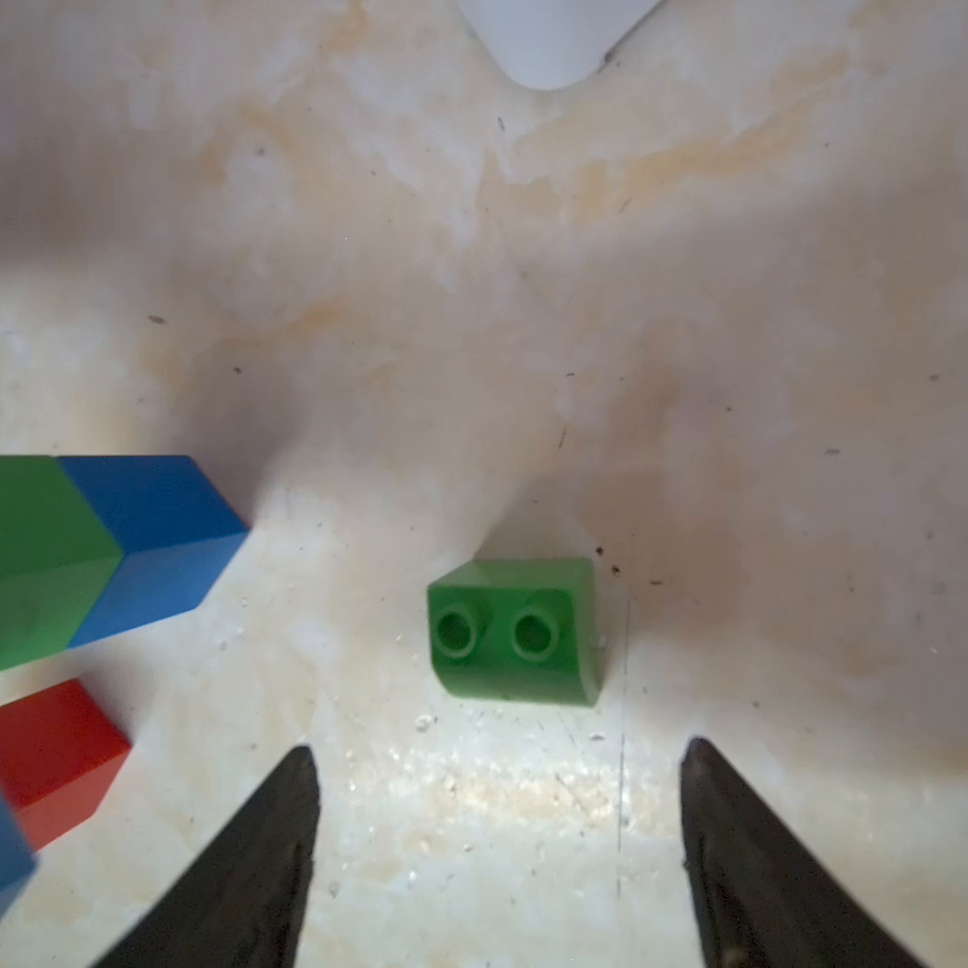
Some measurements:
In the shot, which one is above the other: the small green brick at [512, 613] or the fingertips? The small green brick at [512, 613]
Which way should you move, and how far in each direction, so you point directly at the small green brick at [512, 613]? Right: 0.2 inches, up: 0.7 inches
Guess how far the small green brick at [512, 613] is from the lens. 4.2 inches
